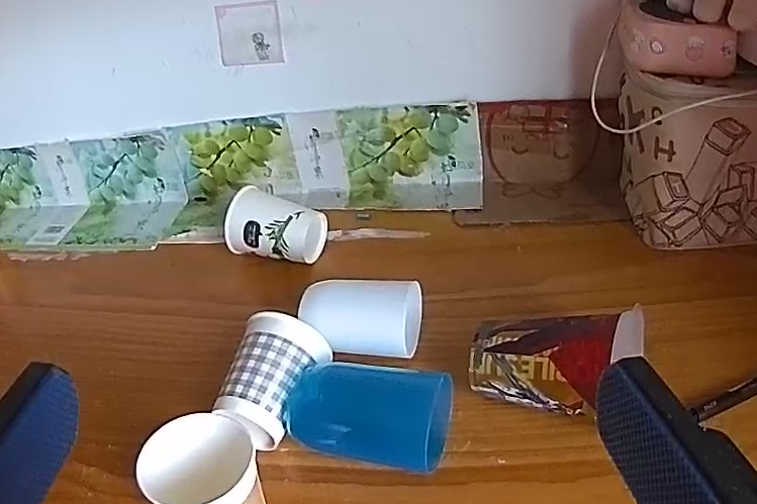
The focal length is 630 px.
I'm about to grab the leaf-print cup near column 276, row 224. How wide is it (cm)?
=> ~5.9 cm
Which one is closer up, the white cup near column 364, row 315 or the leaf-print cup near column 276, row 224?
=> the white cup
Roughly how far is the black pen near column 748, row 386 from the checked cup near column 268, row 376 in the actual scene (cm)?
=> ~34.4 cm
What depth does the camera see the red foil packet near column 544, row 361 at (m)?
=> ~0.371 m
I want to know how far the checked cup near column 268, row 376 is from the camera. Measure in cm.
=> ~40.8 cm
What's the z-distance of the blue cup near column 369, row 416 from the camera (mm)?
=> ~371 mm
